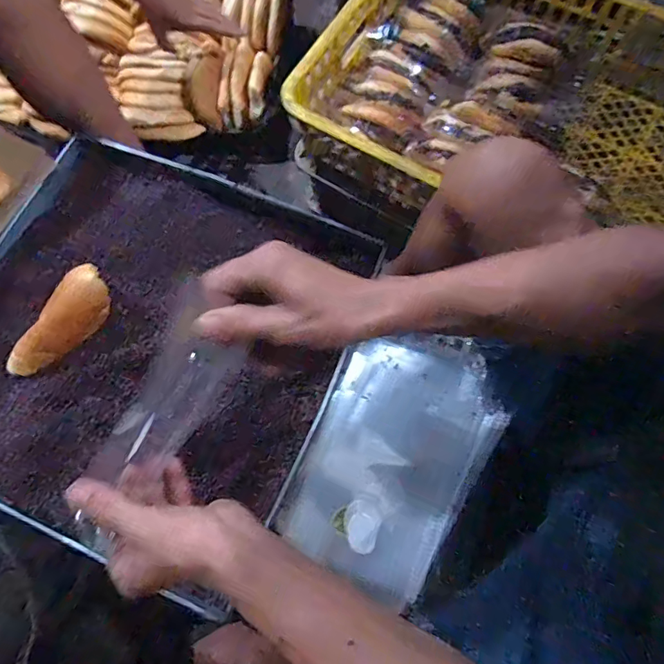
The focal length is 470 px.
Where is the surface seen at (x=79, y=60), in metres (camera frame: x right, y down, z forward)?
(-0.359, -0.386, 0.663)

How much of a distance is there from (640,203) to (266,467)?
2.265 feet

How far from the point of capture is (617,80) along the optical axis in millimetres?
766

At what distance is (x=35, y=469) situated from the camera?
0.497 meters

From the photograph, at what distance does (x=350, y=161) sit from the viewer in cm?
67.6

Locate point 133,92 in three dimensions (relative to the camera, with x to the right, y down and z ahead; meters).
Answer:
(-0.364, -0.438, 0.854)

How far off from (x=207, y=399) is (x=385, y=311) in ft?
0.957

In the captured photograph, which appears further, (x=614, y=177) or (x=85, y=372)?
(x=614, y=177)

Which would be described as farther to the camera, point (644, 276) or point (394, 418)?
point (394, 418)

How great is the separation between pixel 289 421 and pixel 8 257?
38.8 centimetres

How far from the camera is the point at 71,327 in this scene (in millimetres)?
507

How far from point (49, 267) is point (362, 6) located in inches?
23.30

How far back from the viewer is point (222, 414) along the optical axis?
0.520m

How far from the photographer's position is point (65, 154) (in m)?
0.596

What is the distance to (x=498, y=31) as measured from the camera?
0.748 m

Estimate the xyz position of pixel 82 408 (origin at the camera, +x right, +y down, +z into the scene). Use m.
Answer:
(-0.274, 0.084, 0.512)

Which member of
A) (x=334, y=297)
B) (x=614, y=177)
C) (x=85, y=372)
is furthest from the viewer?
(x=614, y=177)

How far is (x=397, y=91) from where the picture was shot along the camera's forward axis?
0.724m

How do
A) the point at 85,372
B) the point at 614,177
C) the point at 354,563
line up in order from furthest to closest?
the point at 614,177 → the point at 85,372 → the point at 354,563

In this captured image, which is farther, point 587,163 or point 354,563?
point 587,163

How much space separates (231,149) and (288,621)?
0.841 meters

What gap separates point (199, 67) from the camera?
2.712ft

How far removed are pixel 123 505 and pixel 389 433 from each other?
0.283 m
